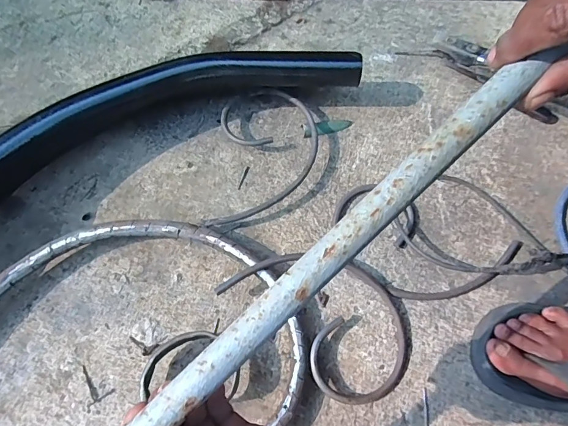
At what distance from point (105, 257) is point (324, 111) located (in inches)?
14.47

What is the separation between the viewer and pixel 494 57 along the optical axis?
24.1cm

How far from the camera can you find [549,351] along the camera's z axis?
450 millimetres

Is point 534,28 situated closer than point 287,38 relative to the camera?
Yes

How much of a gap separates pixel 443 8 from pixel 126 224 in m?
0.613

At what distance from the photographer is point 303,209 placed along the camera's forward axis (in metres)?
0.549

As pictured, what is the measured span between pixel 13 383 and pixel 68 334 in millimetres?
76

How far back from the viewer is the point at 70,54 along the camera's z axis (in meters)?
0.645

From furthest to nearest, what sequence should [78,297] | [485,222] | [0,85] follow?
[0,85]
[485,222]
[78,297]

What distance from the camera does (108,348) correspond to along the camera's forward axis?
18.74 inches

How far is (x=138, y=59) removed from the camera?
64.1cm

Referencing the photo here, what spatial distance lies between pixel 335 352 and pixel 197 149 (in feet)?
1.076

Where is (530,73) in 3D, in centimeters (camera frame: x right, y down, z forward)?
(13.4, -7.6, 23.0)

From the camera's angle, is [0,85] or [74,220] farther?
[0,85]

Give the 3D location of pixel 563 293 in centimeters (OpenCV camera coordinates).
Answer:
(34.3, 9.9, 52.2)

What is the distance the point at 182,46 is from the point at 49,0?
262 mm

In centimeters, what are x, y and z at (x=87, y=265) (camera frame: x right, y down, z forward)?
(-25.0, 6.7, 51.3)

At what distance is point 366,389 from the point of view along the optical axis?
46.8 cm

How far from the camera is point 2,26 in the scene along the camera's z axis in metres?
0.667

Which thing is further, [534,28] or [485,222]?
[485,222]

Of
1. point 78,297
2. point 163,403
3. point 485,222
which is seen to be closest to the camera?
point 163,403

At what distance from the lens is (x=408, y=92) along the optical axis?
2.063ft

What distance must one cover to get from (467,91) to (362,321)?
386 millimetres
